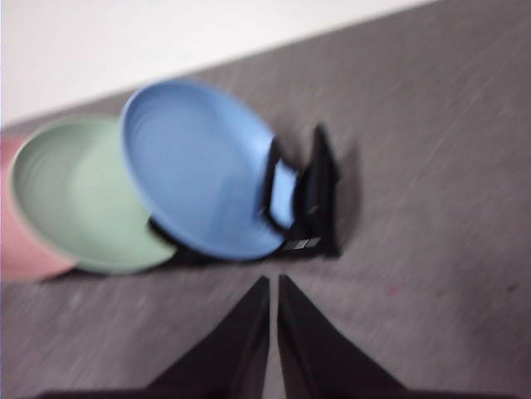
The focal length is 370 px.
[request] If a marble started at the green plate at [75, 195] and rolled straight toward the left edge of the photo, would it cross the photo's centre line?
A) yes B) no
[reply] B) no
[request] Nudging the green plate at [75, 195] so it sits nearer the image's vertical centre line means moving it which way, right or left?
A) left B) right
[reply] B) right
